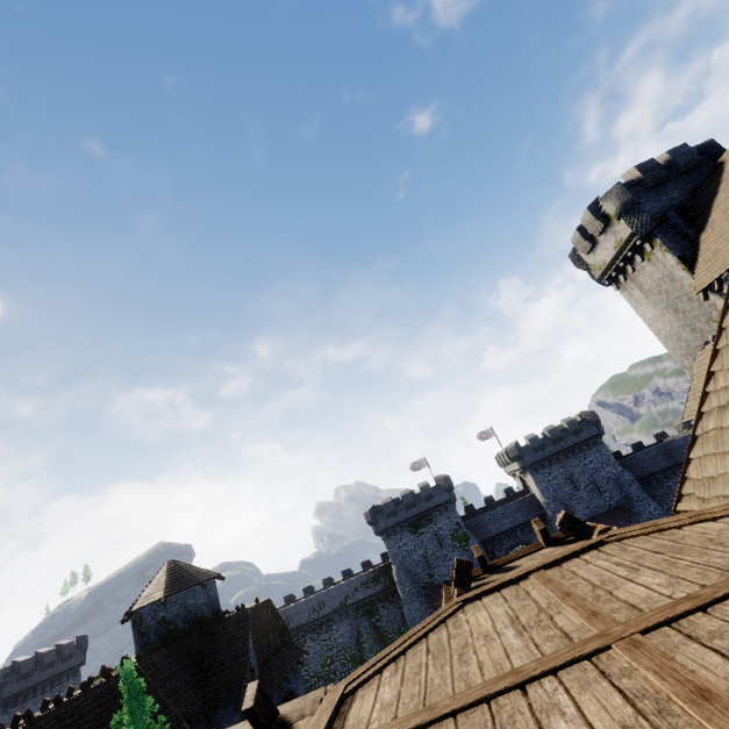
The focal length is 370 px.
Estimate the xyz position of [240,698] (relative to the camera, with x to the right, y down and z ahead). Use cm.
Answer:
(-702, 1889, 2100)

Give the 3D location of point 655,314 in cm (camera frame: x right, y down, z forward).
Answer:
(2003, -341, 2571)

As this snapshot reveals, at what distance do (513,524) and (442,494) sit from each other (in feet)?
32.1

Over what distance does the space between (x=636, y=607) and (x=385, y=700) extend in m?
2.62

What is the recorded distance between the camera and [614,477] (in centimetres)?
4410

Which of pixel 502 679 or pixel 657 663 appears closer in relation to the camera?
pixel 657 663

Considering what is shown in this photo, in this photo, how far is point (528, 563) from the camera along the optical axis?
20.8ft

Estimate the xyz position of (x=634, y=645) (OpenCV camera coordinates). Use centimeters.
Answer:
(206, 215, 285)

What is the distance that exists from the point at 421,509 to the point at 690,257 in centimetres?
3644

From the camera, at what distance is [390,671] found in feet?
14.7

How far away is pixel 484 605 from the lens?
537 centimetres

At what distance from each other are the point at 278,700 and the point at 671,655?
28.6 meters

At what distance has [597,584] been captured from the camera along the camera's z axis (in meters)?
4.37

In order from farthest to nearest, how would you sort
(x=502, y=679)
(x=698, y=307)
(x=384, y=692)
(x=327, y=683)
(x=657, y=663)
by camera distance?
1. (x=327, y=683)
2. (x=698, y=307)
3. (x=384, y=692)
4. (x=502, y=679)
5. (x=657, y=663)

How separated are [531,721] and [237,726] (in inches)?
155

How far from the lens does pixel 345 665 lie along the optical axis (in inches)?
1781

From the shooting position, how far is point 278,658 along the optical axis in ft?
80.1

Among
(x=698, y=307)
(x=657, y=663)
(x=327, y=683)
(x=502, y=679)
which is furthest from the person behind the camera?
(x=327, y=683)

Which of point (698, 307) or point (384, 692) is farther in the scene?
point (698, 307)

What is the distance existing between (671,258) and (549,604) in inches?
1031

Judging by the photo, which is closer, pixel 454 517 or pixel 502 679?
pixel 502 679

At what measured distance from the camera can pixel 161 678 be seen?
20.4 meters

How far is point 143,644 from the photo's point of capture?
77.4 feet
